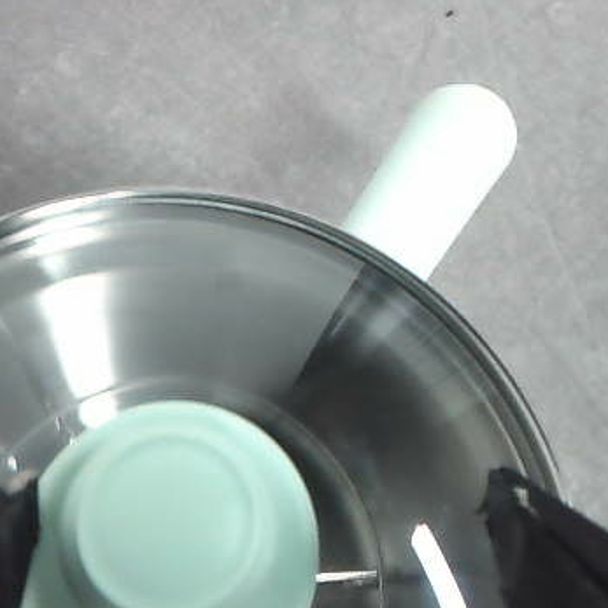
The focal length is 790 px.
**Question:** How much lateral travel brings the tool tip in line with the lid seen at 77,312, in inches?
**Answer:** left by 1.7 inches

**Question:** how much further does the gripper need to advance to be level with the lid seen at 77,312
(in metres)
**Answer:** 0.061 metres

